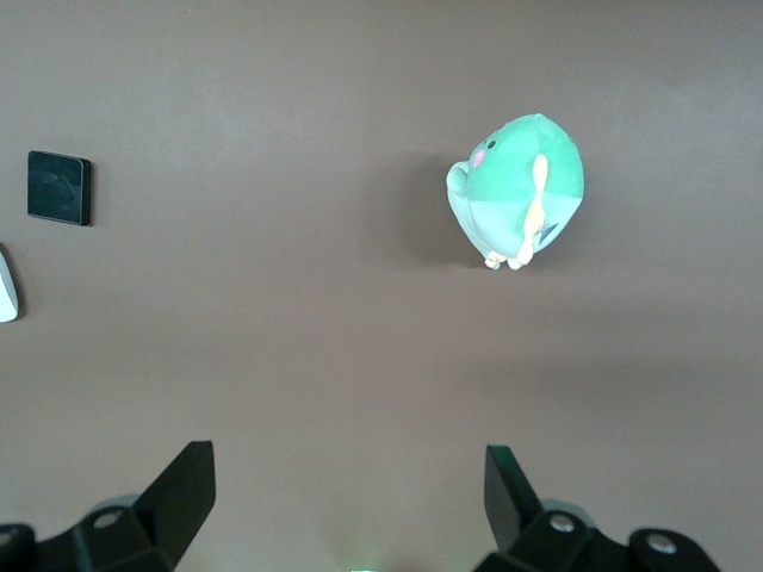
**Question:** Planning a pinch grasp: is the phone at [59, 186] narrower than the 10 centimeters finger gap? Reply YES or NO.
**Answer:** YES

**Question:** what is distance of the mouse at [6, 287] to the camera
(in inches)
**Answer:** Measured from the camera, the mouse at [6, 287] is 24.2 inches away.

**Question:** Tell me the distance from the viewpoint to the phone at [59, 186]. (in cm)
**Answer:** The camera sees the phone at [59, 186] at a depth of 58.1 centimeters.

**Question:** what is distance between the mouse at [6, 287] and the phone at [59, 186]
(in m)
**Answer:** The estimated distance from the phone at [59, 186] to the mouse at [6, 287] is 0.164 meters.

